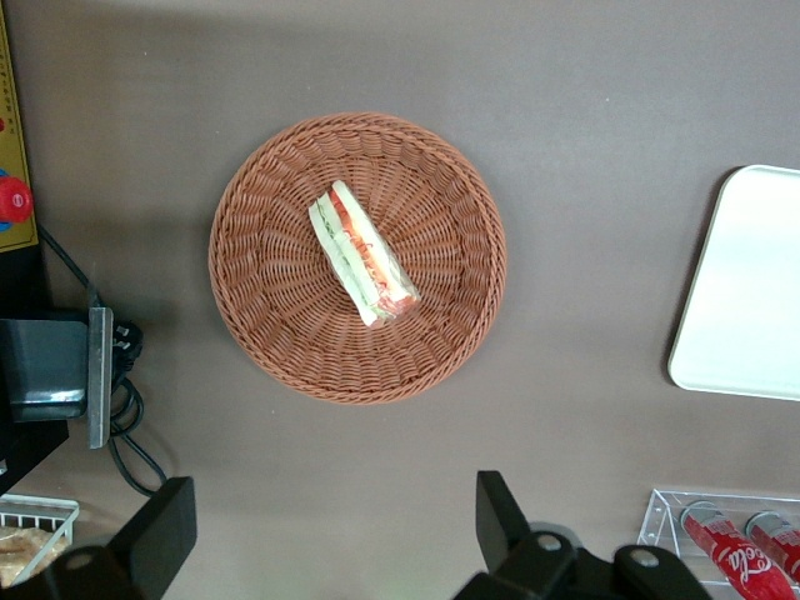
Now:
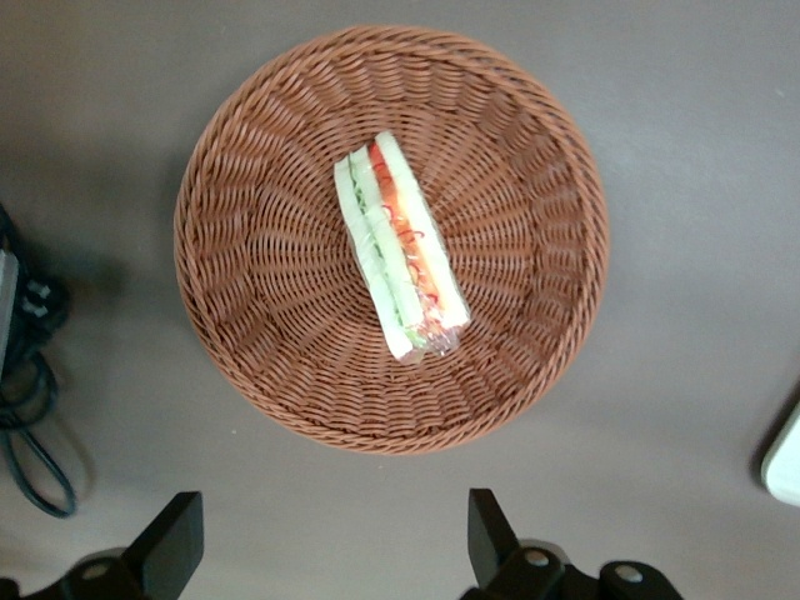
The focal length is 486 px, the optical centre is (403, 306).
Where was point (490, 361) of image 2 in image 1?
[445, 324]
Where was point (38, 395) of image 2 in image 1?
[130, 409]
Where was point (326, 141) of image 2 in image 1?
[300, 193]
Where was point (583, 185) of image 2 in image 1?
[475, 192]
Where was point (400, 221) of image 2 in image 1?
[356, 239]
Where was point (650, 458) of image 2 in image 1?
[584, 376]
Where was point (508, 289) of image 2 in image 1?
[446, 270]
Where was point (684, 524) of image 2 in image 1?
[622, 423]
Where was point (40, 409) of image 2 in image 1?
[133, 418]
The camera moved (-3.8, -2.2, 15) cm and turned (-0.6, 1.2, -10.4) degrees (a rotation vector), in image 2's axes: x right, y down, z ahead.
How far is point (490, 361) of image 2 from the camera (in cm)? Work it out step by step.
Match in image 1: (445, 324)
Lens distortion: small
Corrected for the turn = (445, 324) rotated by (0.6, -1.2, 10.4) degrees = (431, 325)
Shift in x = 431 − 490 = -59 px
Pixels from centre = 431 − 403 = 28 px
Depth = (focal length × move right − pixels from centre × move ahead) / shift = (486 × (-3.8) − 28 × 15) / (-59) = (-1846.8 − 420) / (-59) = -2266.8 / (-59) = 38.4 cm
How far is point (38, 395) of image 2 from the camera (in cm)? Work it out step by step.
Match in image 1: (130, 409)
Lens distortion: small
Corrected for the turn = (130, 409) rotated by (0.6, -1.2, 10.4) degrees = (103, 353)
Shift in x = 103 − 38 = 65 px
Pixels from centre = 103 − 403 = -300 px
Depth = (focal length × move right − pixels from centre × move ahead) / shift = (486 × (-3.8) − (-300) × 15) / 65 = (-1846.8 − (-4500)) / 65 = 2653.2 / 65 = 40.8 cm
